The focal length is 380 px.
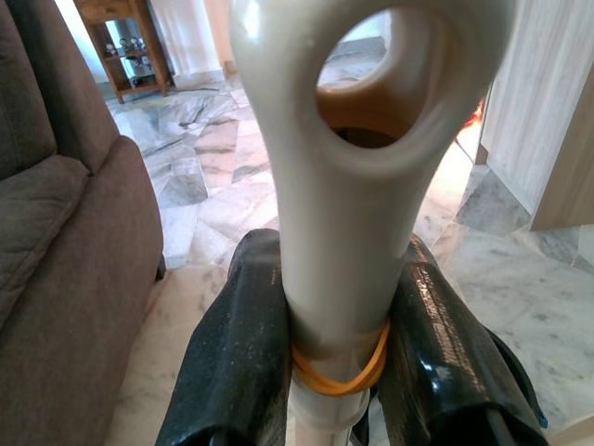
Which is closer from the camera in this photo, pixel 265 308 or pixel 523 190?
pixel 265 308

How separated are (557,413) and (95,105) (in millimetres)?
1199

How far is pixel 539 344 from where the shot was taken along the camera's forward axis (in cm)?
87.3

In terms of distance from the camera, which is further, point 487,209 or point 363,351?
point 487,209

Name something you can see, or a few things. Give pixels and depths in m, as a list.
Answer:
- cream plastic broom handle (347, 186): 0.064 m

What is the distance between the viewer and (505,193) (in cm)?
128.6

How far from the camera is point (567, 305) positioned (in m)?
0.938

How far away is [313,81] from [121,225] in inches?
35.29

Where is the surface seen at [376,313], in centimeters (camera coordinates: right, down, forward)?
(1.3, 1.6, 6.5)

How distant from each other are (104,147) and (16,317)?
46.4cm

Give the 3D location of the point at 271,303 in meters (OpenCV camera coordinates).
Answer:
(-0.005, 0.014, 0.065)

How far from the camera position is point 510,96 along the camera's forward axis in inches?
45.89

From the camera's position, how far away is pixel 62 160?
0.790 m

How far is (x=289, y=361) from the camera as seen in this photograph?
65 mm

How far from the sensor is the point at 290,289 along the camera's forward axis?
6.5 cm

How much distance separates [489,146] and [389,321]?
4.771ft

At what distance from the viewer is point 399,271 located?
0.212 ft

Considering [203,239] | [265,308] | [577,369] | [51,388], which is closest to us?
[265,308]
